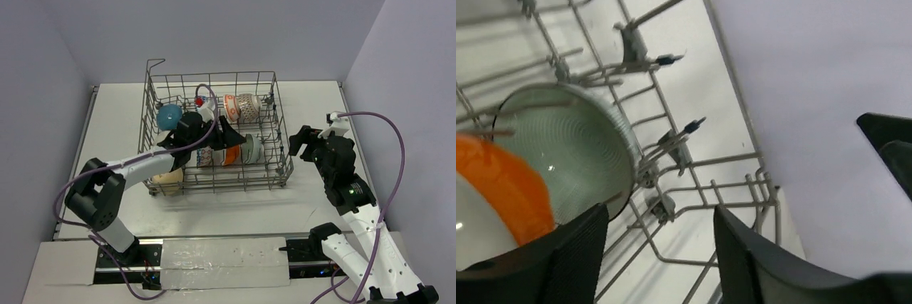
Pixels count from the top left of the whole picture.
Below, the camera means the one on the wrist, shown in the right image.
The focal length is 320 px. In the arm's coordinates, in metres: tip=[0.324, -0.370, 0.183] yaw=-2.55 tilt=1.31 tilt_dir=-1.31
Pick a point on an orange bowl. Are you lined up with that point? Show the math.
Orange bowl: at (497, 179)
Going straight down, the gripper lands at: (505, 228)
Offset right in the image ≈ -0.055 m
Offset up in the image ≈ 0.012 m
Image right, in the arm's axes = (cos(yaw), sin(yaw)) = (cos(-2.55), sin(-2.55)) = (-0.830, -0.558)
Image up, in the arm's axes = (-sin(yaw), cos(yaw)) = (0.558, -0.830)
Move = offset right * image right + offset up * image up = -0.055 * (-0.830, -0.558) + 0.012 * (0.558, -0.830) = (0.052, 0.021) m
Target = tip + move = (0.324, -0.370) + (0.052, 0.021) = (0.376, -0.349) m
Distance to move = sqrt(0.052^2 + 0.021^2) = 0.056 m
Lined up (within 0.02 m)? 0.056 >= 0.02, so no
